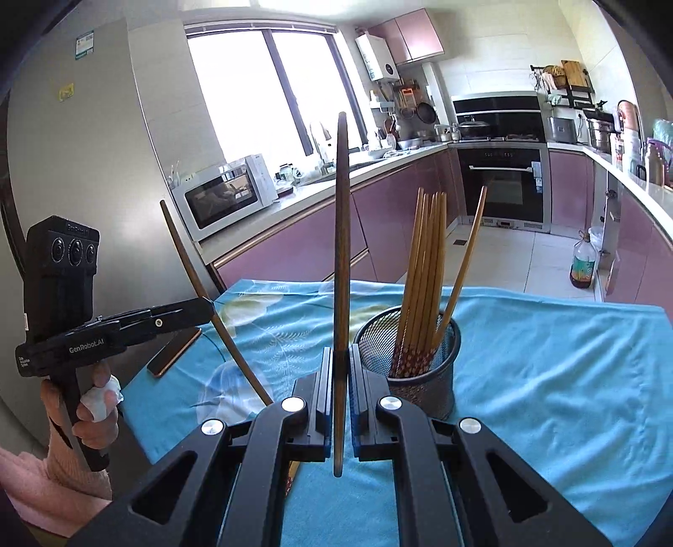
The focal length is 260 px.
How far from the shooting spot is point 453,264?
1720 mm

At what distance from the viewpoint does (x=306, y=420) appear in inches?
2.93

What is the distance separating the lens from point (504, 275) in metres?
1.45

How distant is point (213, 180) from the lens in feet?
2.84

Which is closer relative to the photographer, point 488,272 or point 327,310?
point 327,310

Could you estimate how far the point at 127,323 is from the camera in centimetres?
12.1

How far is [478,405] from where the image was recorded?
214 millimetres

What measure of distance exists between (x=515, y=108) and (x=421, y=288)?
8.450 feet

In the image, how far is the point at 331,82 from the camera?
1.76 m

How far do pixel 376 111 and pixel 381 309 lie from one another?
2294 mm

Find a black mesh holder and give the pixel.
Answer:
[425, 381]

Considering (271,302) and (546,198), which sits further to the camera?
(546,198)

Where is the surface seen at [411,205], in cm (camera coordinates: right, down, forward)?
(48.3, -56.0, 158.6)

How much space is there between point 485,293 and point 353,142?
2.23 metres

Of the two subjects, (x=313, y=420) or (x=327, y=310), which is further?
(x=327, y=310)

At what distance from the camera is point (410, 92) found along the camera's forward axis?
79.46 inches

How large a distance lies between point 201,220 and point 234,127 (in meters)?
0.84

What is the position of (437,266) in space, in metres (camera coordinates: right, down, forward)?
(0.086, -0.021, 0.210)
